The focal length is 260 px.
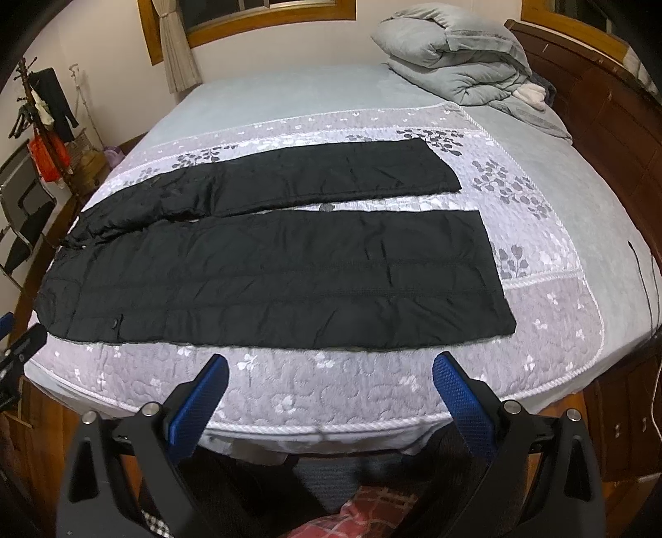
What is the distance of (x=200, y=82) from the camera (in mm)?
1388

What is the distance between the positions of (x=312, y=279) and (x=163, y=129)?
3.412 ft

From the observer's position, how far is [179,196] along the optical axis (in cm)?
37.3

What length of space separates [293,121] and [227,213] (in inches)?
17.32

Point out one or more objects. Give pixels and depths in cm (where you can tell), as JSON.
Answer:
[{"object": "folded grey duvet", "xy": [455, 58]}, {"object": "wooden headboard", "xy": [612, 108]}, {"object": "lilac floral quilt", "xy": [372, 393], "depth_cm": 24.1}]

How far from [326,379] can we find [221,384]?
0.538 feet

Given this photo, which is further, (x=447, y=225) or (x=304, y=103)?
(x=304, y=103)

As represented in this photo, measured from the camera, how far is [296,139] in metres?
0.545

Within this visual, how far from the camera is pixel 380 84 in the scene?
82.0cm

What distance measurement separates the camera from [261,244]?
1.081 feet

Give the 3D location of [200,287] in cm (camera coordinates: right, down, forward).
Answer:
(-17.0, 0.8, 29.9)

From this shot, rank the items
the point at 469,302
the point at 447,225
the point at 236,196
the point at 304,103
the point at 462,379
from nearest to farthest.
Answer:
the point at 462,379 < the point at 469,302 < the point at 447,225 < the point at 236,196 < the point at 304,103

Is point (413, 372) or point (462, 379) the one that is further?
point (413, 372)

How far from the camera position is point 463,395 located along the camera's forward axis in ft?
0.272

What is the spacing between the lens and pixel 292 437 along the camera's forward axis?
230mm

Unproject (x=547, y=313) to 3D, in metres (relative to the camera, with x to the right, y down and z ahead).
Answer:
(0.307, 0.046, 0.259)

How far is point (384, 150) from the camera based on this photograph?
455 millimetres

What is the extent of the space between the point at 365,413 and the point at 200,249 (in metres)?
0.304
